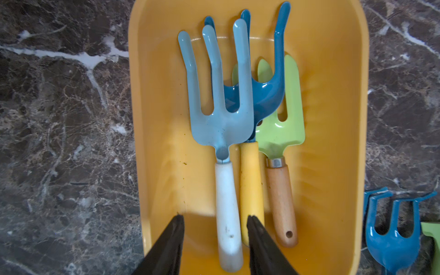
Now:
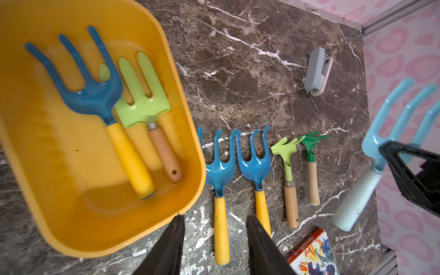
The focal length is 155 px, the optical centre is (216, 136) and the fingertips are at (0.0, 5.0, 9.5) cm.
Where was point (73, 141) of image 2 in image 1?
[184, 152]
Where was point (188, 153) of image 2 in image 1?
[307, 209]
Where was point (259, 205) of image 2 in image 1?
out of view
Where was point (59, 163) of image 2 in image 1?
[169, 175]
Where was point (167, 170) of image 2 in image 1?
[281, 228]
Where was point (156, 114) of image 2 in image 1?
[283, 145]
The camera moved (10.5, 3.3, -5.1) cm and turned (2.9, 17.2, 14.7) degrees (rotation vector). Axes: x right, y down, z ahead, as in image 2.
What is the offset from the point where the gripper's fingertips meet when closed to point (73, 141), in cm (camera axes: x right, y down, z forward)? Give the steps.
Match in image 1: (184, 152)
Lens distortion: small
Without the rotation = (184, 152) rotated by (-2.9, -17.2, -14.7) degrees = (138, 177)
Shift in x = 138 - 73 = 65 px
Pixels from centre = 138 - 216 = -78 px
Depth = (focal length * move right - pixels from centre * move ahead) / shift = (155 * 10.5 - (-78) * (-5.1)) / 65 = (1627.5 - 397.8) / 65 = 1229.7 / 65 = 18.9 cm
Right of the camera = (x - centre x) * depth / focal length = (73 - 216) * 18.9 / 155 = -17.4 cm
Down from the camera = (y - centre y) * depth / focal length = (141 - 136) * 18.9 / 155 = 0.6 cm
From the fingertips = (right, down, depth) - fingertips = (-17.4, 0.6, 18.9) - (0.0, 5.0, 9.5) = (-17.4, -4.4, 9.4) cm
Would the fingertips close on that exact spot? no
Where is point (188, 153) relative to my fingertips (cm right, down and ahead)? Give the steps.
Match in image 1: (307, 209)
Lens distortion: small
Without the rotation = (307, 209) rotated by (-2.9, -17.2, -14.7) degrees = (268, 191)
Shift in x = 268 - 188 = 80 px
Pixels from centre = 268 - 216 = 52 px
Depth = (focal length * move right - pixels from centre * move ahead) / shift = (155 * 10.5 - 52 * (-5.1)) / 80 = (1627.5 - (-265.2)) / 80 = 1892.7 / 80 = 23.7 cm
Right of the camera: about -4.3 cm
Down from the camera: about 2.4 cm
From the fingertips = (right, down, depth) - fingertips = (-4.3, 2.4, 23.7) - (0.0, 5.0, 9.5) = (-4.3, -2.6, 14.2) cm
Would the fingertips close on that exact spot? no
